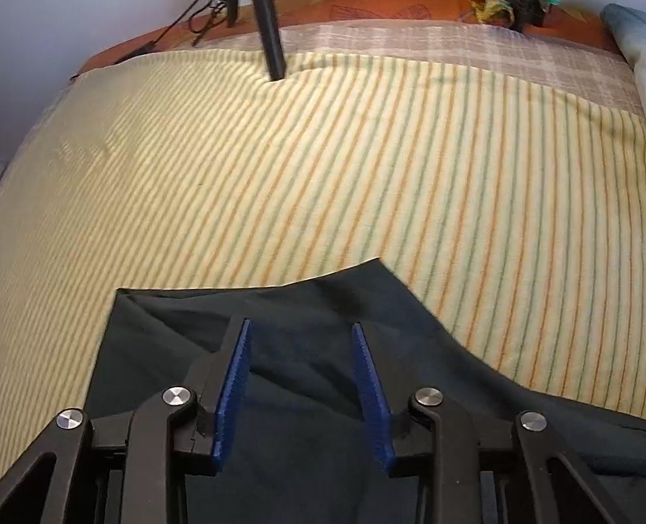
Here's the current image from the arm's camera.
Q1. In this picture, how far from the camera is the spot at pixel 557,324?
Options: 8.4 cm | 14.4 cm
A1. 14.4 cm

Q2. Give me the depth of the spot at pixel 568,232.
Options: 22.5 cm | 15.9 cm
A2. 15.9 cm

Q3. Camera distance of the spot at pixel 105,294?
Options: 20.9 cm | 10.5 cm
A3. 20.9 cm

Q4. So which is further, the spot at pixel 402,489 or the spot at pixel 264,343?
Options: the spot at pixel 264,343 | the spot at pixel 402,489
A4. the spot at pixel 264,343

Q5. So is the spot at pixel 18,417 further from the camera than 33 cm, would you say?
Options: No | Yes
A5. No

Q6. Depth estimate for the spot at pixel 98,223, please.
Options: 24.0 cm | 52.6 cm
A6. 24.0 cm

